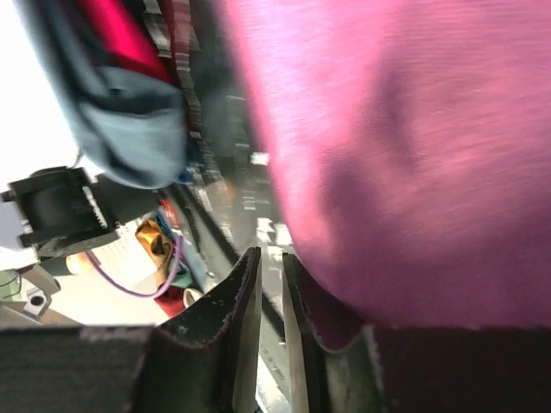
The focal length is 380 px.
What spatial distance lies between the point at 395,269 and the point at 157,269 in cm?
74.5

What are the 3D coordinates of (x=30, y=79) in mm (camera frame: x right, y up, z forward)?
(-378, 197, 578)

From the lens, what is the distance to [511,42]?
65 mm

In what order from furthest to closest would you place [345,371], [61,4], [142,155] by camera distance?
[142,155] → [61,4] → [345,371]

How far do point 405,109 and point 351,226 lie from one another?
45mm

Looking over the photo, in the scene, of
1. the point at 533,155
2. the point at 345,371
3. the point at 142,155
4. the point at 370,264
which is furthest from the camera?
the point at 142,155

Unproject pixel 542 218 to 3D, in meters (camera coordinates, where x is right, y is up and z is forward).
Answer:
(0.052, -0.002, 0.074)

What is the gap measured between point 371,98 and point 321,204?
4.4 centimetres

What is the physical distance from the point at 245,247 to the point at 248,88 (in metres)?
0.13

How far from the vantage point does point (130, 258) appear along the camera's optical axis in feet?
2.61

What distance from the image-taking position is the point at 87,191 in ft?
1.29

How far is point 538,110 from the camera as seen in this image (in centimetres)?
6.7

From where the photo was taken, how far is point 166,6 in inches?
6.47

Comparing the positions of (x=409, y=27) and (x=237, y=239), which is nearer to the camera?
(x=409, y=27)

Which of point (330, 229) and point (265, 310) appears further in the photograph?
point (265, 310)

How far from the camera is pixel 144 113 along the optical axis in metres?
0.20

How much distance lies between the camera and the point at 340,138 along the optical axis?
11.1cm

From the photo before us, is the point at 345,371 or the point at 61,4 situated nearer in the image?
the point at 345,371

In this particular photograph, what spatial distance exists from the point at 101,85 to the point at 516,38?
0.623 ft

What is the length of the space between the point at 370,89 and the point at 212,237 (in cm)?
25.7

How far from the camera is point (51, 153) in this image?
0.67 m

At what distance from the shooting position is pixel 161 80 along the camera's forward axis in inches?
8.00

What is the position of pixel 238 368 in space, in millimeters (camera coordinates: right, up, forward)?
(-8, -34, 78)
